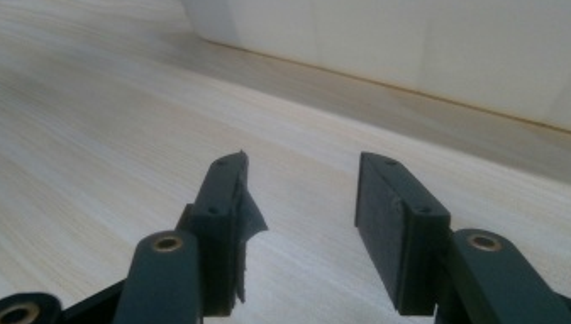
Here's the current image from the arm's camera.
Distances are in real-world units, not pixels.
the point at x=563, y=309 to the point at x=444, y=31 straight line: 5.2 in.
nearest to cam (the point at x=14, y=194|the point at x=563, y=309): The point at x=563, y=309.
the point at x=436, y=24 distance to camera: 6.2 in.
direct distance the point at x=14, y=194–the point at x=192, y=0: 6.0 in.
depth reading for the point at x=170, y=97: 9.0 in.
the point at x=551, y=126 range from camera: 6.9 in.
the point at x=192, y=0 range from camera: 8.7 in.
